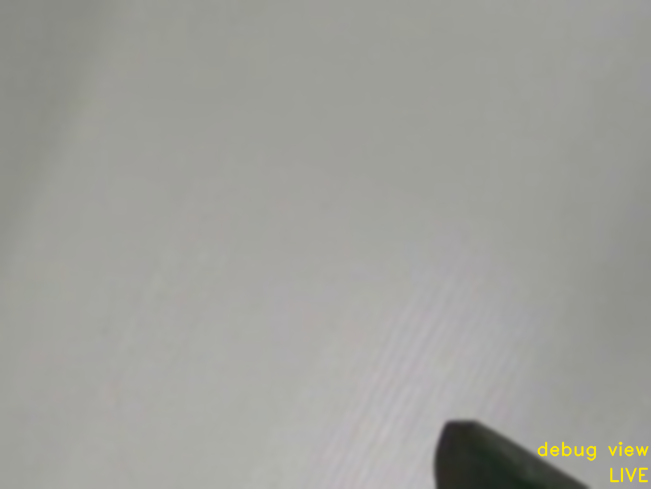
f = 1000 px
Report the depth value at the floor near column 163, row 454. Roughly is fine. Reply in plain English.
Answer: 43 cm.
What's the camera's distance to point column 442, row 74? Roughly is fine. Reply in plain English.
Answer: Looks like 39 cm.
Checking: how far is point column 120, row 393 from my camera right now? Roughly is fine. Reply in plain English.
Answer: Point column 120, row 393 sits about 46 cm away.
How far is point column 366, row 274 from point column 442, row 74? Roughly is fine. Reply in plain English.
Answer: Best guess: 8 cm.
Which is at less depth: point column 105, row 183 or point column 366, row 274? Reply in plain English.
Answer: Point column 366, row 274, I think.
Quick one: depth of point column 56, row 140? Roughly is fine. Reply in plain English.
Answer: Somewhere near 54 cm.
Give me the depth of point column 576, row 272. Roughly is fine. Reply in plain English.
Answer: 34 cm, roughly.
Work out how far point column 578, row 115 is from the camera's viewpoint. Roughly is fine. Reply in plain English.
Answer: Its depth is about 35 cm.
